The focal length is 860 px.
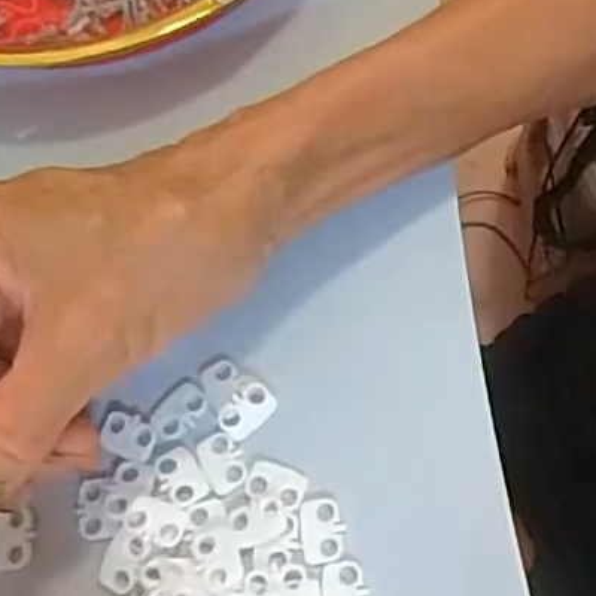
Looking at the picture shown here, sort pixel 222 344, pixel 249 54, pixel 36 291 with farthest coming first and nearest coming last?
pixel 249 54 > pixel 222 344 > pixel 36 291

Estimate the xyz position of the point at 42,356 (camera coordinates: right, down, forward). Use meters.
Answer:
(-0.062, 0.014, 0.219)

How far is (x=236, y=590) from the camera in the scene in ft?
0.832

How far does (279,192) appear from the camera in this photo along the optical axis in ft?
0.794

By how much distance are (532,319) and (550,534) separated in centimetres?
10.5

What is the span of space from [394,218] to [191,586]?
0.130 metres

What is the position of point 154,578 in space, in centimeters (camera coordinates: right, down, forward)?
(-4.0, 8.1, 25.8)

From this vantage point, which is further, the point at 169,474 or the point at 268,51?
the point at 268,51

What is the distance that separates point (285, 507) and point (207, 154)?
0.350ft

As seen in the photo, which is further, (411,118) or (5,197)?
(411,118)

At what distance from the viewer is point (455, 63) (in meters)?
0.256

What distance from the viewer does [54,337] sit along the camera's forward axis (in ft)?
0.717

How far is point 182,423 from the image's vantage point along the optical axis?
0.279 metres

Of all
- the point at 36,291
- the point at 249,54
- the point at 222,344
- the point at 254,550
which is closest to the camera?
the point at 36,291

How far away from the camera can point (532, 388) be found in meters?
0.411

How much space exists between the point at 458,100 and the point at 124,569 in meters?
0.173

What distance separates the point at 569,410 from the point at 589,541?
64 millimetres

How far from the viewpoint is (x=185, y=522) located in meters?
0.264

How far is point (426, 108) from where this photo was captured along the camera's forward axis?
25.9 centimetres

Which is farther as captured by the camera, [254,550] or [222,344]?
[222,344]

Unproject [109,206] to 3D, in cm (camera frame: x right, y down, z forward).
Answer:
(-4.7, -2.4, 22.5)

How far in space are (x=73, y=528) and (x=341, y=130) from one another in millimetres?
145

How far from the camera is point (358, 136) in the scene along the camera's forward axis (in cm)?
25.2
